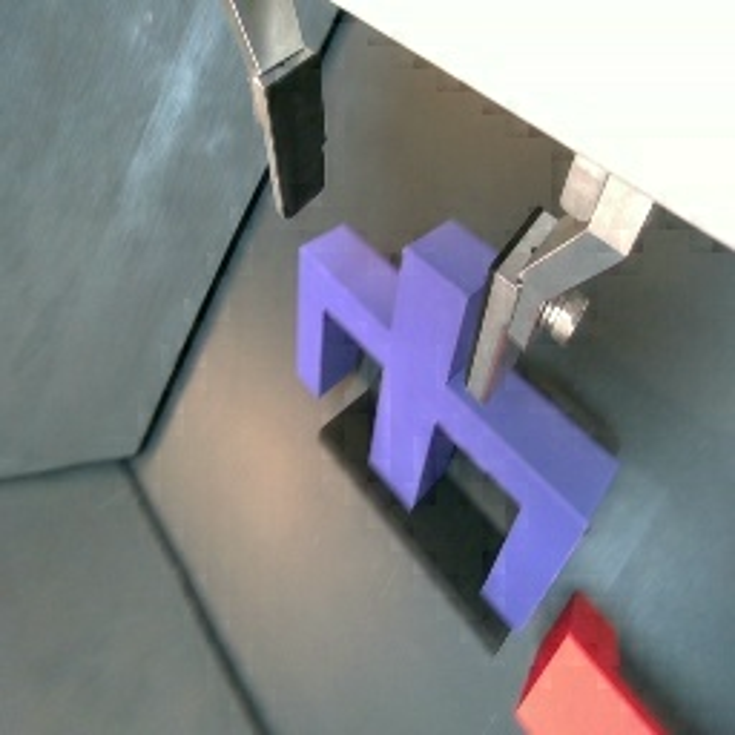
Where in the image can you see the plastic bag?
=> This image doesn't seem to have a plastic bag in it.
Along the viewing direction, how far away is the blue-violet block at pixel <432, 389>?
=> Roughly 18.7 centimeters.
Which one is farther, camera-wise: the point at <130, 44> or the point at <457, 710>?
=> The point at <130, 44>.
